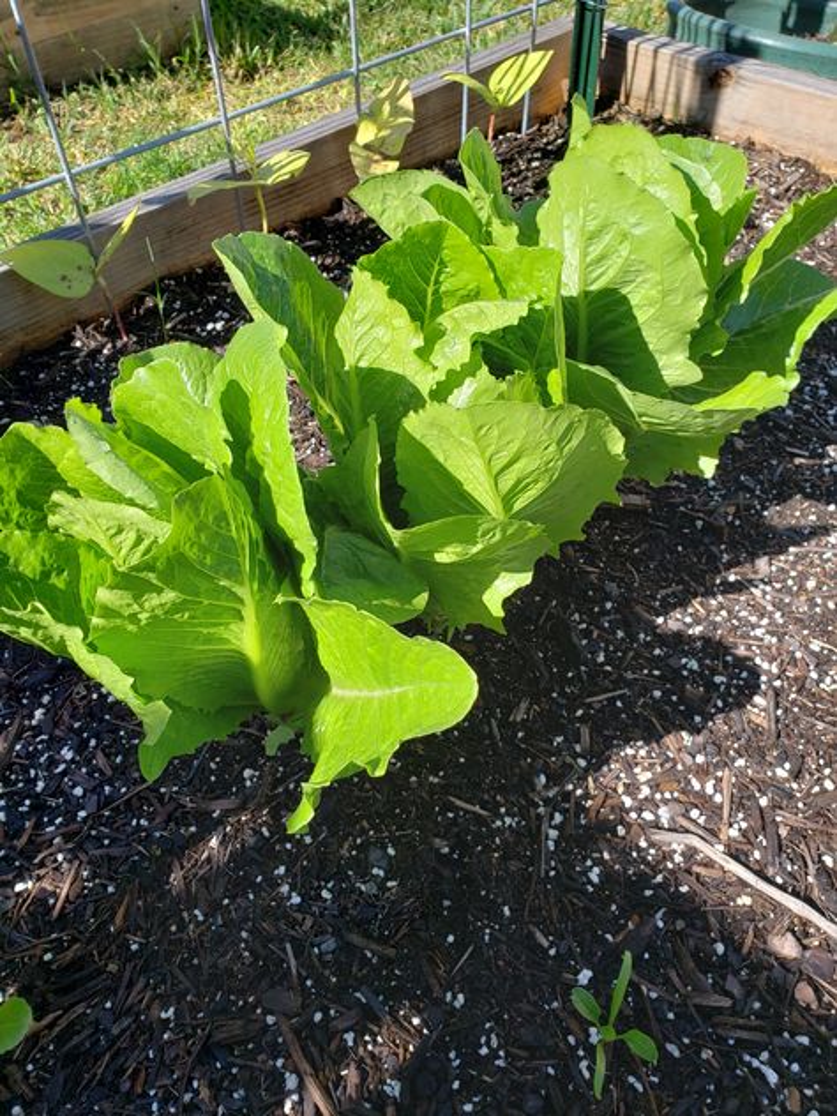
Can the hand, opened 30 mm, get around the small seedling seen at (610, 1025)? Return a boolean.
false
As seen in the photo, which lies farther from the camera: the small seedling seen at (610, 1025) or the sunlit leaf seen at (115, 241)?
sunlit leaf
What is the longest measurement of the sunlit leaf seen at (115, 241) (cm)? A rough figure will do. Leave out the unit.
6
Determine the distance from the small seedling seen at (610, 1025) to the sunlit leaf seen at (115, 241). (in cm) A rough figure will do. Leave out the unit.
72
